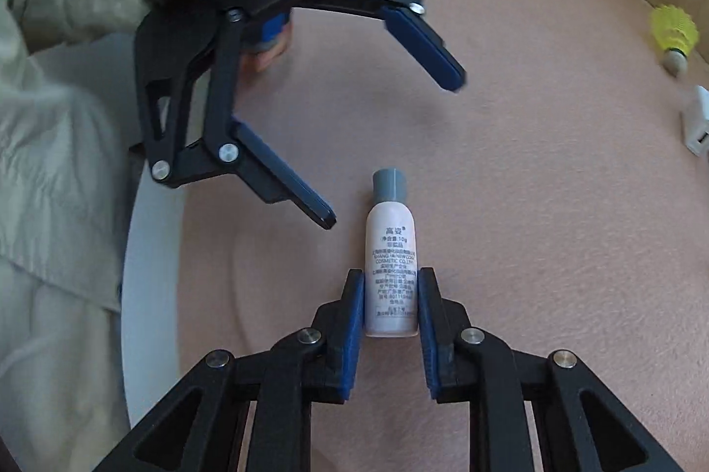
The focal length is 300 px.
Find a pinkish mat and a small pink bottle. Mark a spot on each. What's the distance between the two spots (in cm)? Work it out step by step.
Pinkish mat: pixel (536, 204), depth ≈ 13.6 cm
Small pink bottle: pixel (392, 273), depth ≈ 10.6 cm
Offset across the image ≈ 7.5 cm
Depth offset = 13.6 - 10.6 = 3.0 cm
Total distance = √(offset across the image² + depth offset²) = √(7.5² + 3.0²) = 8.1 cm
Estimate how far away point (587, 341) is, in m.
0.104
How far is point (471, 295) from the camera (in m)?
0.121
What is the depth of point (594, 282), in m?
0.116
